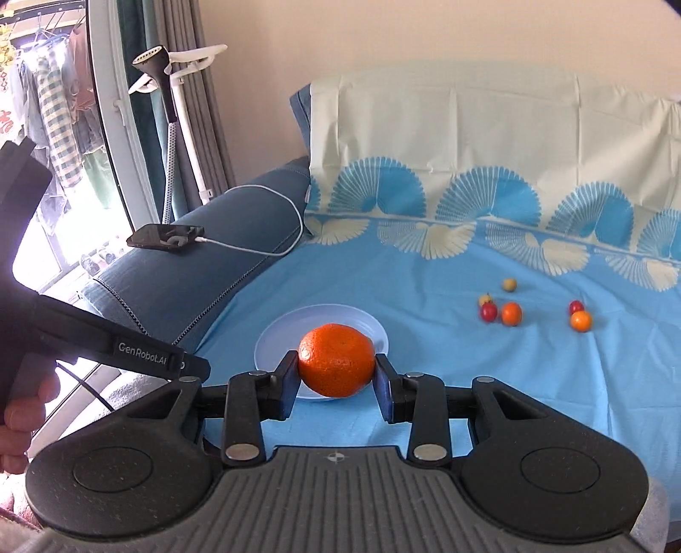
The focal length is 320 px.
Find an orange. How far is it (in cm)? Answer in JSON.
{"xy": [336, 361], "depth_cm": 12.0}
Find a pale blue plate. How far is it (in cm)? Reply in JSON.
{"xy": [282, 337], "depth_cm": 49.7}
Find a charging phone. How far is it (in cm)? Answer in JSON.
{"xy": [152, 237], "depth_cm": 52.0}
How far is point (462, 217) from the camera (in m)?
0.727
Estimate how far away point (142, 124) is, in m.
0.866
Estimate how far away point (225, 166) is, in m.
1.158
